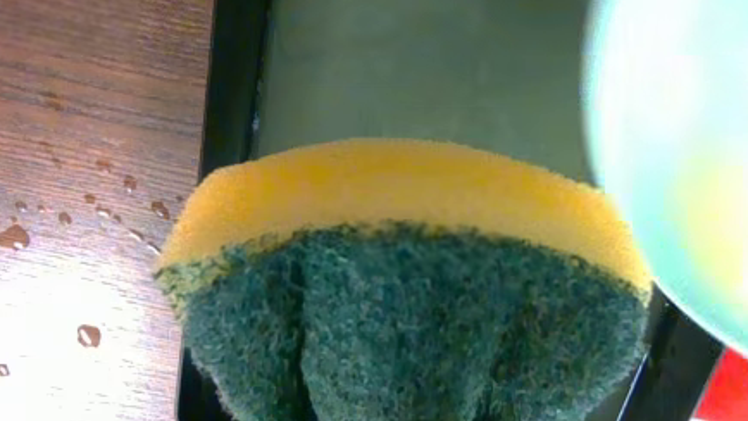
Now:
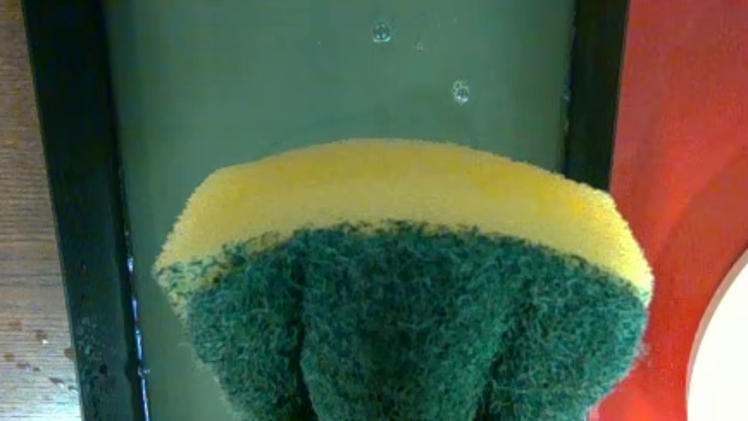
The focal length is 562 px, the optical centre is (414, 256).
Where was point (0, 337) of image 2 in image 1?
[84, 175]
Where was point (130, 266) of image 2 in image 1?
[254, 127]
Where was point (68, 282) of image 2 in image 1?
[206, 126]
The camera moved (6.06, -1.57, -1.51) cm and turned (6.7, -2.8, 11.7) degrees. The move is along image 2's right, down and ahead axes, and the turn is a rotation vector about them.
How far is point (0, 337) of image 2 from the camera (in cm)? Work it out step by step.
Same point in image 1: (84, 175)
Lens distortion: small
Without the rotation = (84, 175) rotated by (-6.7, 2.8, -11.7) degrees = (118, 306)
Shift in x = 118 - 0 = 118 px
Pixels from centre = 118 - 414 = -296 px
Depth = (focal length · move right - pixels from centre · move ahead) / shift = (562 · 6.06 - (-296) · (-1.51)) / 118 = (3405.72 - 446.96) / 118 = 2958.76 / 118 = 25.1 cm
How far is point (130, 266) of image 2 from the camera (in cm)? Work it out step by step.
Same point in image 1: (254, 127)
Lens distortion: small
Without the rotation = (254, 127) rotated by (-6.7, 2.8, -11.7) degrees = (270, 227)
Shift in x = 270 - 130 = 140 px
Pixels from centre = 270 - 414 = -144 px
Depth = (focal length · move right - pixels from centre · move ahead) / shift = (562 · 6.06 - (-144) · (-1.51)) / 140 = (3405.72 - 217.44) / 140 = 3188.28 / 140 = 22.8 cm
